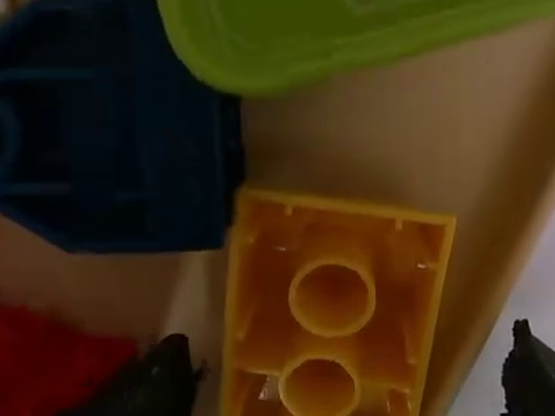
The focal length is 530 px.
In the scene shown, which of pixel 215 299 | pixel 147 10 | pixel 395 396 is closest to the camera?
pixel 147 10

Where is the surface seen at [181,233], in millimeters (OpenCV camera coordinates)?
(-13, 3, 74)

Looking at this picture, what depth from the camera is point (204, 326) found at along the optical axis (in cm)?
11.0

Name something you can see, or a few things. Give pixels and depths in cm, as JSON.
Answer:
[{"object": "orange-yellow block", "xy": [335, 312], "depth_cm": 8.0}]

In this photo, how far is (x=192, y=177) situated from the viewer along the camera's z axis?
71 millimetres

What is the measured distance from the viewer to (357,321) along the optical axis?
77mm

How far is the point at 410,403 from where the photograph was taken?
8.3cm

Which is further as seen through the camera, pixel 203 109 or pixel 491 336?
pixel 491 336

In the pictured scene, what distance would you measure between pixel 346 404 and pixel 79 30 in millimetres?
64

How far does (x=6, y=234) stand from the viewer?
0.361ft

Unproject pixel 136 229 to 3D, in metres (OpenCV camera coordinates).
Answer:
(-0.019, 0.003, 0.075)

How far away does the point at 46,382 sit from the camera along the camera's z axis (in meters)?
0.10

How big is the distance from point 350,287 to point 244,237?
1.8cm

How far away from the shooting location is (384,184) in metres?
0.09

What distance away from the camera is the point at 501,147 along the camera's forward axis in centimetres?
8.8

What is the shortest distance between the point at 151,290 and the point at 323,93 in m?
0.05

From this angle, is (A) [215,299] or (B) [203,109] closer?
(B) [203,109]
